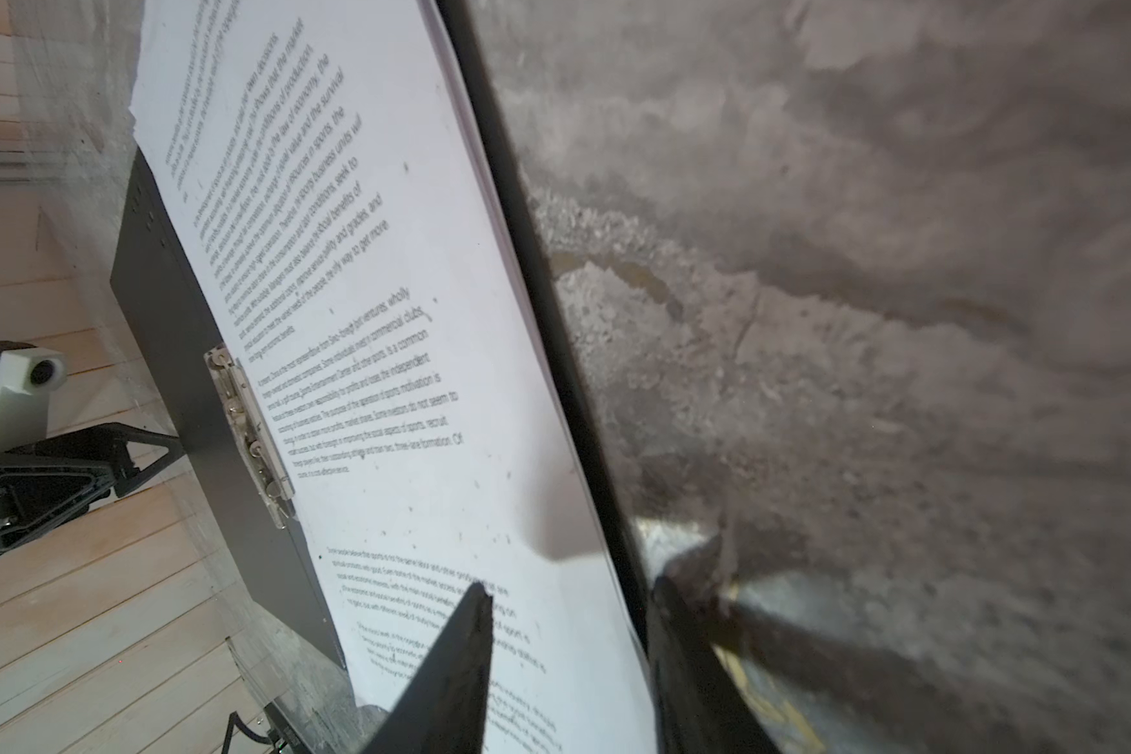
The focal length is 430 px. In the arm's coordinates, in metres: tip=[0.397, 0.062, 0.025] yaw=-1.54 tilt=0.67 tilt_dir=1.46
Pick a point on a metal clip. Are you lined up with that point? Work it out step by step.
Metal clip: pixel (243, 416)
Spot straight below the gripper: (592, 570)
Offset right in the picture ~ -0.221 m
Offset up in the picture ~ -0.033 m (as if seen from straight overhead; perspective puts the point's pixel above the landing spot)
Picture right, in the arm's axes = (cos(yaw), sin(yaw)) = (cos(-1.54), sin(-1.54)) = (0.031, -1.000)
Picture up, in the arm's axes = (-sin(yaw), cos(yaw)) = (1.000, 0.031)
Move = offset right * picture right + offset up * picture up = -0.221 * (0.031, -1.000) + (-0.033) * (1.000, 0.031) = (-0.040, 0.220) m
Goal = tip + move = (0.397, 0.062) + (-0.040, 0.220) = (0.357, 0.282) m
Length of the move = sqrt((-0.040)**2 + 0.220**2) = 0.224 m
Lined up (within 0.02 m)? 0.224 >= 0.02, so no
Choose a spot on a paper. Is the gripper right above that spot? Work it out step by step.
Paper: pixel (304, 137)
Spot straight below the gripper: (592, 570)
Offset right in the picture ~ -0.094 m
Offset up in the picture ~ 0.091 m
Picture right, in the arm's axes = (cos(yaw), sin(yaw)) = (cos(-1.54), sin(-1.54)) = (0.031, -1.000)
Picture up, in the arm's axes = (-sin(yaw), cos(yaw)) = (1.000, 0.031)
Move = offset right * picture right + offset up * picture up = -0.094 * (0.031, -1.000) + 0.091 * (1.000, 0.031) = (0.088, 0.097) m
Goal = tip + move = (0.397, 0.062) + (0.088, 0.097) = (0.485, 0.159) m
Length of the move = sqrt(0.088**2 + 0.097**2) = 0.131 m
Lined up (within 0.02 m)? 0.131 >= 0.02, so no
